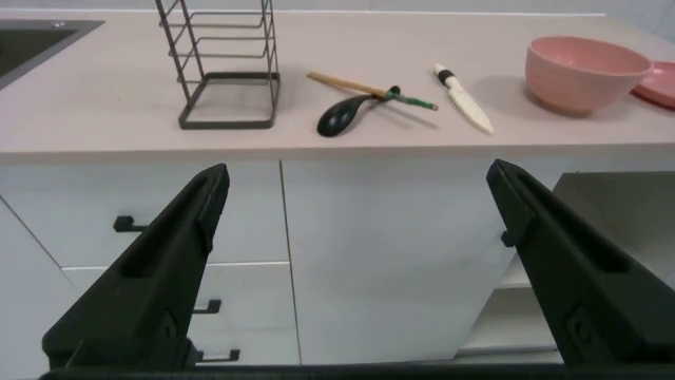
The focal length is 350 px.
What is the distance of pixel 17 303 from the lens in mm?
628

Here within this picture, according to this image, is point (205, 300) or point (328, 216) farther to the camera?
point (205, 300)

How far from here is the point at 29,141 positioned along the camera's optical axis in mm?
408

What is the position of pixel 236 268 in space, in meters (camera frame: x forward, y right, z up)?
(0.571, -0.164, -0.121)

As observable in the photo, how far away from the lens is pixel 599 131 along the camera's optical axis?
0.449 meters

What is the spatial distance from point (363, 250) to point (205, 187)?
460 millimetres

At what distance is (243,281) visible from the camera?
597mm

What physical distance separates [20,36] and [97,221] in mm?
525

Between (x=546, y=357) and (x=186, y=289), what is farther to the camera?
(x=546, y=357)

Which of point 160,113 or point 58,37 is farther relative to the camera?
point 58,37

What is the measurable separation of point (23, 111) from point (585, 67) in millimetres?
811

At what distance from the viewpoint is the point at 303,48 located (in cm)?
66.7

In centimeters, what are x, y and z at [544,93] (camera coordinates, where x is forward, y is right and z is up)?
(47.4, 28.9, 14.1)

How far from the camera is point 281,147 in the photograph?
1.322ft

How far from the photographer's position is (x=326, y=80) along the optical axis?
0.535 meters

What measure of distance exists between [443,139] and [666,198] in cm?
61.1

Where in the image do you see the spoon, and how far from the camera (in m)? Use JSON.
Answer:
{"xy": [348, 112], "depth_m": 0.423}

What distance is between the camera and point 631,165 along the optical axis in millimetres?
473
